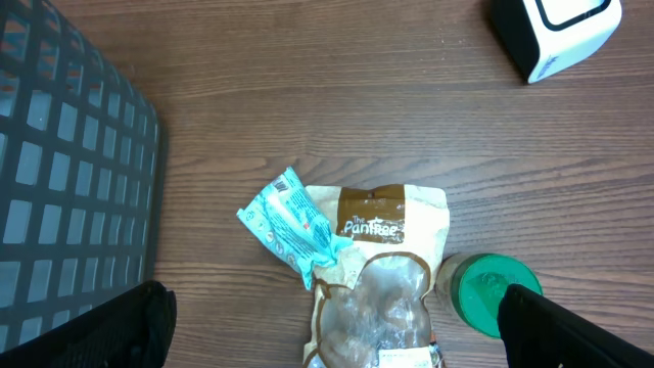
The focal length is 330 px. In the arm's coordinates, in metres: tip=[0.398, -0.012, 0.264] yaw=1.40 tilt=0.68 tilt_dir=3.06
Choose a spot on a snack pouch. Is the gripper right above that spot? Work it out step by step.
Snack pouch: pixel (371, 322)
Going straight down, the gripper lands at: (345, 271)
Offset right in the image ≈ 0.025 m
Offset up in the image ≈ -0.046 m
Image right, in the arm's axes = (cos(yaw), sin(yaw)) = (cos(1.40), sin(1.40)) = (0.170, 0.985)
Image up, in the arm's axes = (-sin(yaw), cos(yaw)) = (-0.985, 0.170)
Move = offset right · image right + offset up · image up = 0.025 · (0.170, 0.985) + (-0.046) · (-0.985, 0.170) = (0.050, 0.017) m
Target = tip + move = (0.398, -0.012) + (0.050, 0.017) = (0.448, 0.005) m
Distance to move = √(0.050² + 0.017²) = 0.053 m
Lined up (within 0.02 m)? 0.053 ≥ 0.02, so no
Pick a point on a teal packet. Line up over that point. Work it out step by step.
Teal packet: pixel (282, 218)
Going straight down, the gripper lands at: (345, 271)
Offset right in the image ≈ -0.062 m
Offset up in the image ≈ 0.052 m
Image right, in the arm's axes = (cos(yaw), sin(yaw)) = (cos(1.40), sin(1.40)) = (0.170, 0.985)
Image up, in the arm's axes = (-sin(yaw), cos(yaw)) = (-0.985, 0.170)
Move = offset right · image right + offset up · image up = -0.062 · (0.170, 0.985) + 0.052 · (-0.985, 0.170) = (-0.062, -0.052) m
Target = tip + move = (0.398, -0.012) + (-0.062, -0.052) = (0.336, -0.064) m
Distance to move = √((-0.062)² + (-0.052)²) = 0.081 m
Already lined up (within 0.02 m)? 0.081 ≥ 0.02, so no
